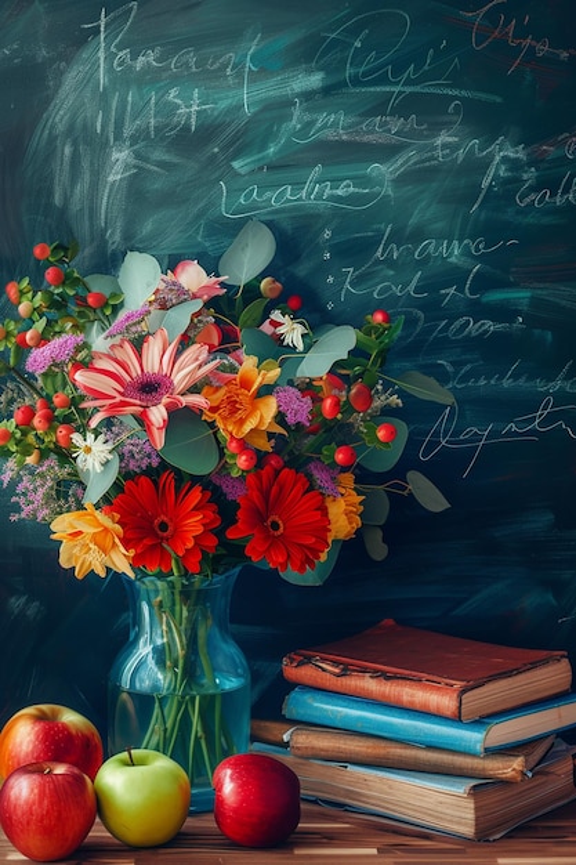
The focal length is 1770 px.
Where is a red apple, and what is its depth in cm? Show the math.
Position in the image: (256, 800)
Endpoints: (235, 755), (275, 844)
Size in pixels = √((275 − 235)² + (844 − 755)²) = 98 px
Real size ≈ 7.6 cm
Depth = focal length × real size / size in pixels = 1770 × 7.6 / 98 = 137.3 cm
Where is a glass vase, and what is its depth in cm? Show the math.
Position in the image: (183, 676)
Endpoints: (174, 576), (191, 809)
Size in pixels = √((191 − 174)² + (809 − 576)²) = 234 px
Real size ≈ 18.9 cm
Depth = focal length × real size / size in pixels = 1770 × 18.9 / 234 = 143.0 cm
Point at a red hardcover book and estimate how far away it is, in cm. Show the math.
Position in the image: (431, 672)
Endpoints: (282, 661), (569, 680)
Size in pixels = √((569 − 282)² + (680 − 661)²) = 288 px
Real size ≈ 23.9 cm
Depth = focal length × real size / size in pixels = 1770 × 23.9 / 288 = 146.9 cm
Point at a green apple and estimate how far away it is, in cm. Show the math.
Position in the image: (142, 796)
Endpoints: (120, 753), (165, 842)
Size in pixels = √((165 − 120)² + (842 − 753)²) = 100 px
Real size ≈ 7.6 cm
Depth = focal length × real size / size in pixels = 1770 × 7.6 / 100 = 134.5 cm
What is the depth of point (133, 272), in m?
1.446
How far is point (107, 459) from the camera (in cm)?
134.9
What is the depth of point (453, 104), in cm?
160.0
